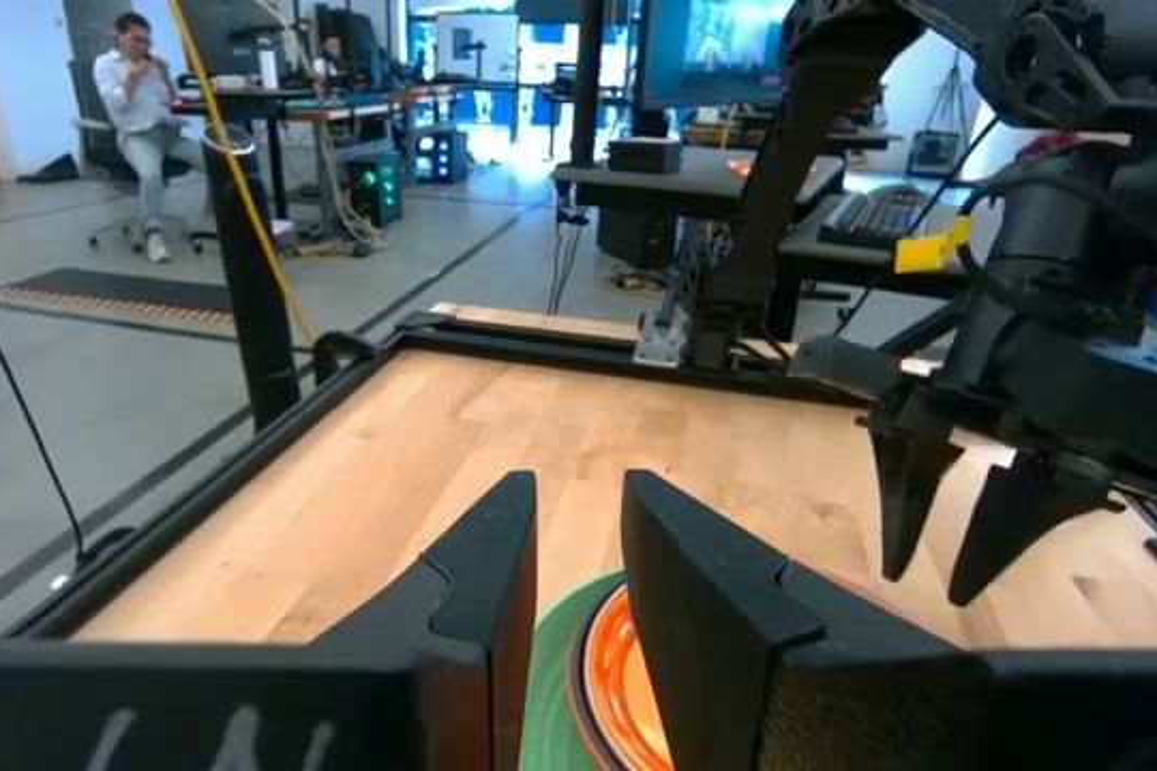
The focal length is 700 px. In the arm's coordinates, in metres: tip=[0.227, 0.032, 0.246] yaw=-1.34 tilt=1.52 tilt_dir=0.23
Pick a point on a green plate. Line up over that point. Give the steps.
Green plate: pixel (547, 735)
Where the gripper would land: below the image
Error right in the image ≈ 0.012 m
Error up in the image ≈ 0.145 m
Image right, in the arm's axes = (cos(yaw), sin(yaw)) = (cos(-1.34), sin(-1.34)) = (0.229, -0.973)
Image up, in the arm's axes = (-sin(yaw), cos(yaw)) = (0.973, 0.229)
Move = error right * image right + error up * image up = 0.012 * (0.229, -0.973) + 0.145 * (0.973, 0.229) = (0.144, 0.022) m
Goal = tip + move = (0.227, 0.032) + (0.144, 0.022) = (0.371, 0.054) m
Length of the move = sqrt(0.144^2 + 0.022^2) = 0.146 m
Lined up already (within 0.02 m)? 0.146 >= 0.02, so no
